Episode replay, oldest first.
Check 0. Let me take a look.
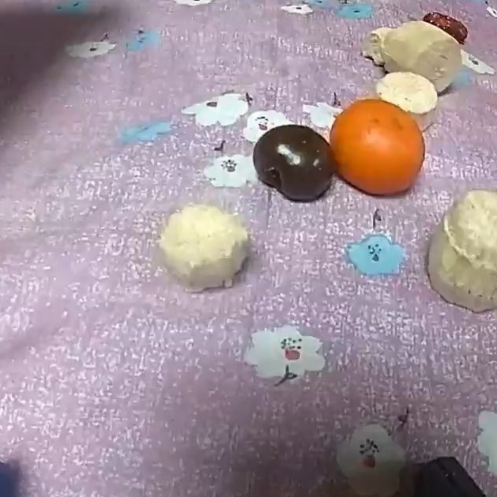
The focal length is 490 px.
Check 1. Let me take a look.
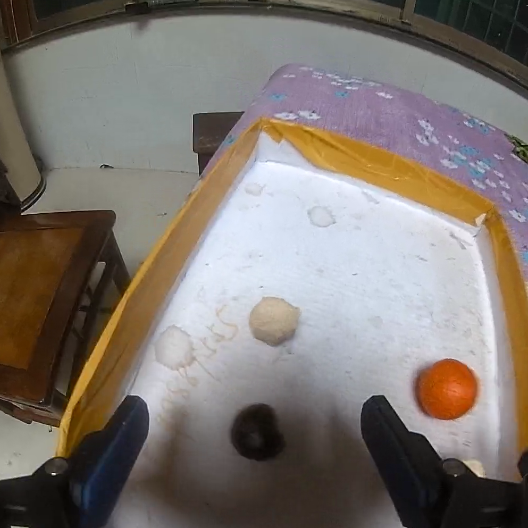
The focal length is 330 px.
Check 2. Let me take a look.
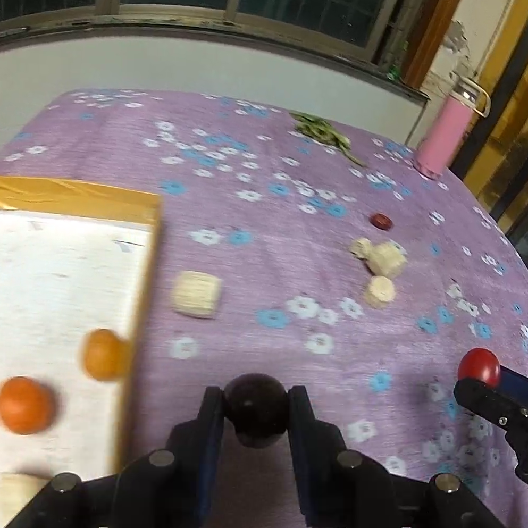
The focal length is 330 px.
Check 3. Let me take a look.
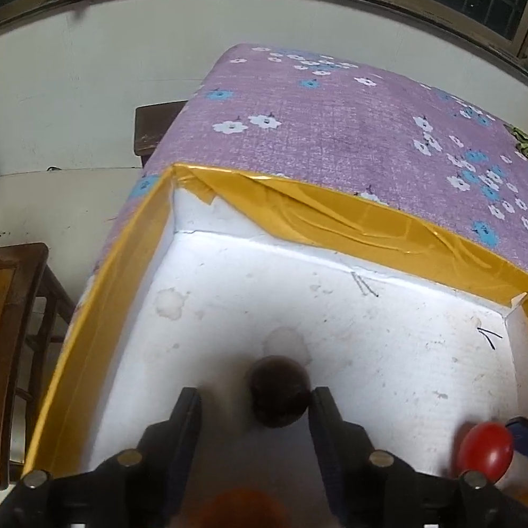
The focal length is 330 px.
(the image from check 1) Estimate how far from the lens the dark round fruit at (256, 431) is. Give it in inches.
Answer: 5.2
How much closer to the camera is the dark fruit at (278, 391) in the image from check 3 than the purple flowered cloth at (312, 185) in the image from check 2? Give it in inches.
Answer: 11.1
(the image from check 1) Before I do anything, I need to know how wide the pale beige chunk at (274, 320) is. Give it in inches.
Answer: 1.0
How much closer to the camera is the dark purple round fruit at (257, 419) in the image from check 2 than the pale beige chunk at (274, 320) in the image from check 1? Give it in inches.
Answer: 2.3
